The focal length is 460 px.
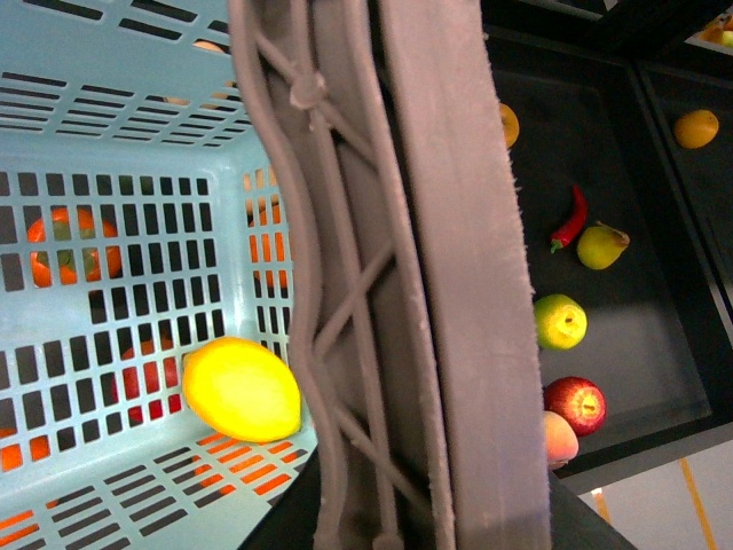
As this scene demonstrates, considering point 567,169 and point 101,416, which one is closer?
point 101,416

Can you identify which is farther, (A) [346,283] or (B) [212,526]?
(B) [212,526]

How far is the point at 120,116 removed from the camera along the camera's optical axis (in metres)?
0.258

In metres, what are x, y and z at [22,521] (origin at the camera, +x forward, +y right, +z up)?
(0.259, -0.196, -0.138)

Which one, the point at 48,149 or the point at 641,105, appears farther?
the point at 641,105

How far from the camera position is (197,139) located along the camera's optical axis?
1.018 ft

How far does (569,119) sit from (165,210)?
0.805 metres

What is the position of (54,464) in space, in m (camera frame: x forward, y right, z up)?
(0.287, -0.197, -0.117)

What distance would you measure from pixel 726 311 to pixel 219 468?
86.4 cm

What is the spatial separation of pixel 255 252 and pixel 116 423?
6.02 inches

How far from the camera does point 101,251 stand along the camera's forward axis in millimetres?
301

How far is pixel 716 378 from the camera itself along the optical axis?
777 millimetres

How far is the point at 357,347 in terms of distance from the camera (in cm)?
7.7

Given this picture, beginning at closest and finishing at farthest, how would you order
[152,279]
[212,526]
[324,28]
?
[324,28] < [212,526] < [152,279]

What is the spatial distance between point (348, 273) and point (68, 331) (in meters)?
0.291

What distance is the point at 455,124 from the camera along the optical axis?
0.072m

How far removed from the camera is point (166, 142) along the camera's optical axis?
1.015 ft

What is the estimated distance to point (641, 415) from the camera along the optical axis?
2.330ft

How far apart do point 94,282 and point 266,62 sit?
0.924 ft

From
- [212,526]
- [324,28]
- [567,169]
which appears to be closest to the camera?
[324,28]

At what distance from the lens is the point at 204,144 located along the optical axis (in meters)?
0.323

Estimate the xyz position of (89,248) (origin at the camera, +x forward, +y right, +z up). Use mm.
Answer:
(298, -181, 21)

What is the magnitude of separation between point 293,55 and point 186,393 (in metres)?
0.291
